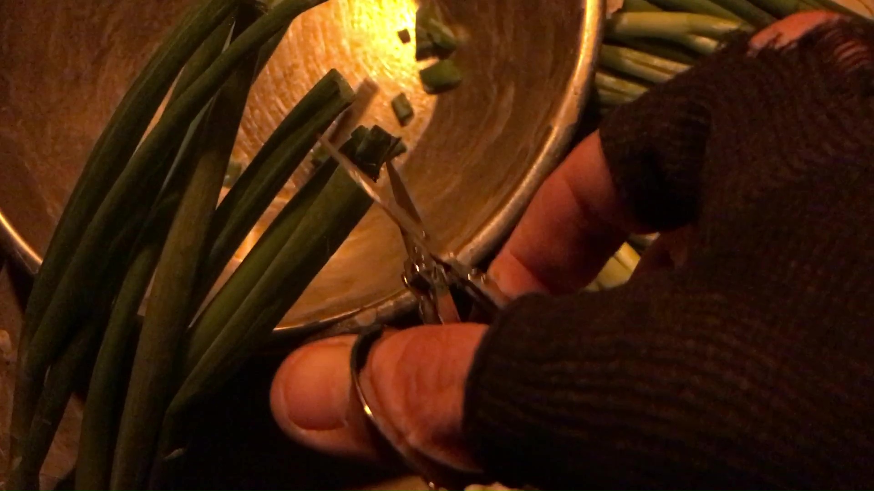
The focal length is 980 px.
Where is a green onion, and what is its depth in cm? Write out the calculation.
Position in the image: (134, 292)
Opposite edges: (78, 488), (229, 19)
Size in the image = sqrt((229 - 78)^2 + (488 - 19)^2) = 493 px
True size: about 14.4 cm
Distance = focal length * true size / size in the image = 980 * 14.4 / 493 = 28.6 cm
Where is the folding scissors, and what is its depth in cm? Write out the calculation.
Position in the image: (424, 255)
Opposite edges: (322, 138), (489, 314)
Size in the image = sqrt((489 - 322)^2 + (314 - 138)^2) = 243 px
True size: about 6.8 cm
Distance = focal length * true size / size in the image = 980 * 6.8 / 243 = 27.4 cm
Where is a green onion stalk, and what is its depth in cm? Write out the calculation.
Position in the image: (266, 288)
Opposite edges: (150, 487), (386, 148)
Size in the image = sqrt((386 - 150)^2 + (487 - 148)^2) = 413 px
True size: about 12.1 cm
Distance = focal length * true size / size in the image = 980 * 12.1 / 413 = 28.7 cm
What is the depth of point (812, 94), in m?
0.221
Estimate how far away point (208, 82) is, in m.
0.274
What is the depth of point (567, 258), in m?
0.306
